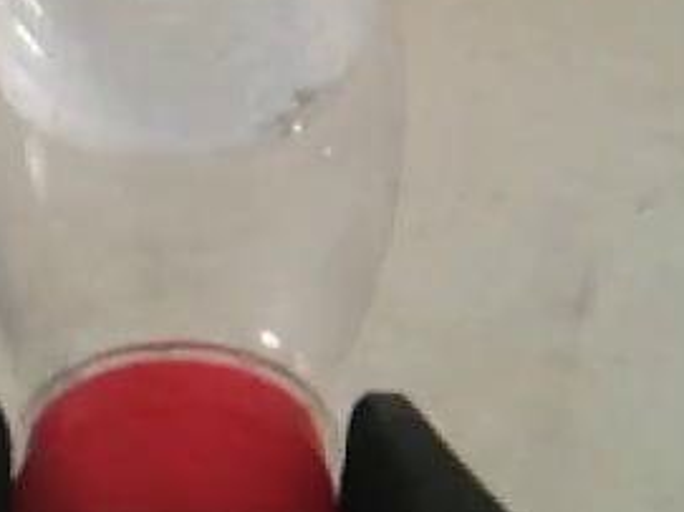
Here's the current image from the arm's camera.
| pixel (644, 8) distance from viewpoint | 29.4 cm. |
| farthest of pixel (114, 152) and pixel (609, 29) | Pixel (609, 29). |
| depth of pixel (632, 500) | 26.0 cm. |
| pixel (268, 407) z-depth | 10.8 cm. |
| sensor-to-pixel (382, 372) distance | 26.2 cm. |
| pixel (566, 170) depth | 28.0 cm. |
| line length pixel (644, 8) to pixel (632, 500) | 11.1 cm. |
